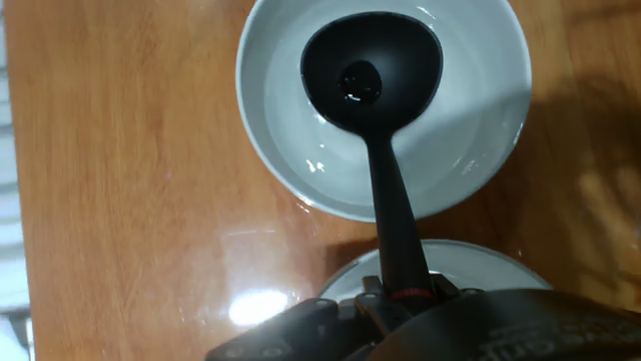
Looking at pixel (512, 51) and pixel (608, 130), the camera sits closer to pixel (512, 51).
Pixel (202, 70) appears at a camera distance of 35.6 centimetres.
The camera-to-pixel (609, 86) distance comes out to 36.2 centimetres.
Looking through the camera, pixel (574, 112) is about 35.9 centimetres away.
